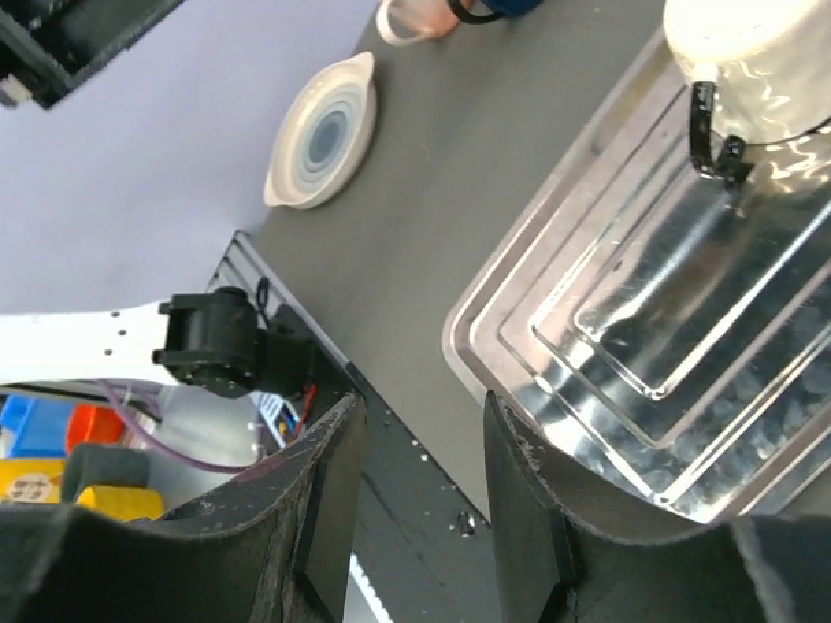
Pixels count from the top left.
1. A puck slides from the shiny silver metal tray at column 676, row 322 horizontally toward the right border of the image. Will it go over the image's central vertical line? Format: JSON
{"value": "no"}
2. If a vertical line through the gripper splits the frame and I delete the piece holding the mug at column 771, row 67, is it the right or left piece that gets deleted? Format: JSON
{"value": "right"}
